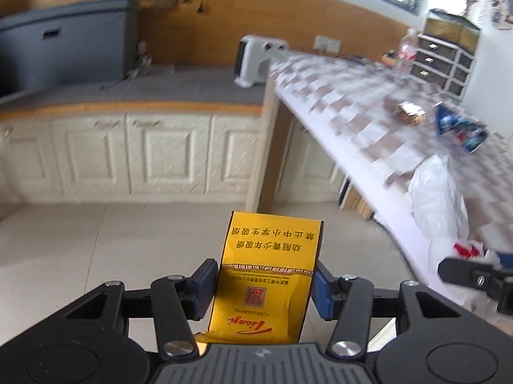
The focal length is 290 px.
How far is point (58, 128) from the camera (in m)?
0.92
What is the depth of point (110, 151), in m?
1.05
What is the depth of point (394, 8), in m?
1.43
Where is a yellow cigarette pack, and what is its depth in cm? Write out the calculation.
Position in the image: (263, 279)
Edges: (219, 272), (310, 291)
Apparent size = √((310 - 219)² + (291 - 272)²) = 93 px
True size ≈ 4.4 cm
Distance from the camera = focal length × true size / apparent size = 290 × 4.4 / 93 = 13.7 cm
